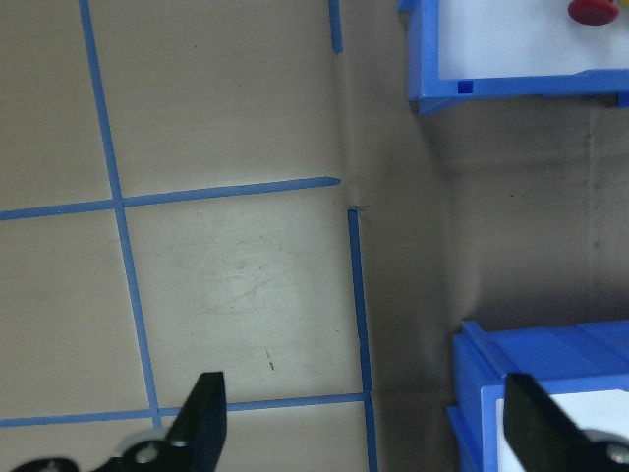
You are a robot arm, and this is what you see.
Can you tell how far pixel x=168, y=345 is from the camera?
The camera sees pixel x=168, y=345 at a depth of 496 mm.
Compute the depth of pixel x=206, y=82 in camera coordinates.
The estimated depth of pixel x=206, y=82 from the camera is 449 mm.
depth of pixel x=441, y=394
In this image, the depth of pixel x=441, y=394 is roughly 492 mm.
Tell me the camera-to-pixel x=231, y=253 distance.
Pixel x=231, y=253 has a depth from the camera of 476 mm.
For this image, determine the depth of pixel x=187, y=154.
In this image, the depth of pixel x=187, y=154 is roughly 461 mm.
